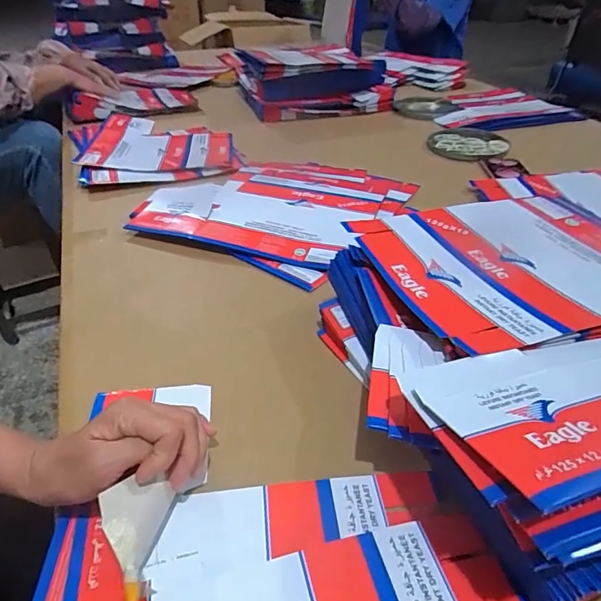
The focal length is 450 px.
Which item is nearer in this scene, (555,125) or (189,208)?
(189,208)

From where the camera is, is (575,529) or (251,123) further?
(251,123)

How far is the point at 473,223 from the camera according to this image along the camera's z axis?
0.519 metres

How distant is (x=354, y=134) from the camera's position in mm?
1059

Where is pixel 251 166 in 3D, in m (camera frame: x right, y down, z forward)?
(-0.096, -0.260, 0.873)

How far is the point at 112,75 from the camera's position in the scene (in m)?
1.237

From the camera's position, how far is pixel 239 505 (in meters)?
0.338

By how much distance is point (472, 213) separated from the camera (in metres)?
0.539

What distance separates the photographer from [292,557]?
0.303m

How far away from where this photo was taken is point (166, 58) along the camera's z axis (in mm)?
1495

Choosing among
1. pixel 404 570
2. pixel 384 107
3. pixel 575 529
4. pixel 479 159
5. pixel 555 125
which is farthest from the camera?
pixel 384 107

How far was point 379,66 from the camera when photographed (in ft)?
3.725

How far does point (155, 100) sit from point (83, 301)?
0.841 m

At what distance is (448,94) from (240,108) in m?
0.604

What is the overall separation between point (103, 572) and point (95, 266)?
430 millimetres

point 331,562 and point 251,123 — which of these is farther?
point 251,123

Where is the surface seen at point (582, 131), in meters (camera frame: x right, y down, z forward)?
(0.625, -0.375, 0.996)

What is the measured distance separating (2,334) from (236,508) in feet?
4.676

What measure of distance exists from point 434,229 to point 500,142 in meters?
0.553

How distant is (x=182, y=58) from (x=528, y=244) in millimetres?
1500

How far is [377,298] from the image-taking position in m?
0.446

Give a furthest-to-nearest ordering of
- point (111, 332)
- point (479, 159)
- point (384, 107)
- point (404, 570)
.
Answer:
point (384, 107) → point (479, 159) → point (111, 332) → point (404, 570)

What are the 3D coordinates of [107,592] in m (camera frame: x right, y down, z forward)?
(-0.125, 0.190, 0.292)
